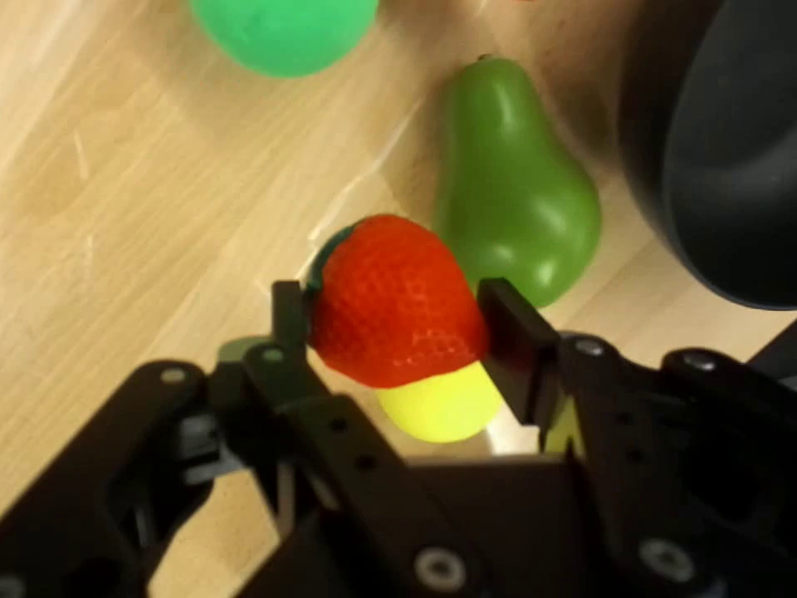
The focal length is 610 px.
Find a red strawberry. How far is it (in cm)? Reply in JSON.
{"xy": [400, 330], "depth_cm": 14.4}
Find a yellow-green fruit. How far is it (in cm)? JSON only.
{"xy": [441, 408], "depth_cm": 25.2}
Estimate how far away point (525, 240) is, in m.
0.219
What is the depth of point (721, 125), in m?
0.274
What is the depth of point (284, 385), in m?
0.114
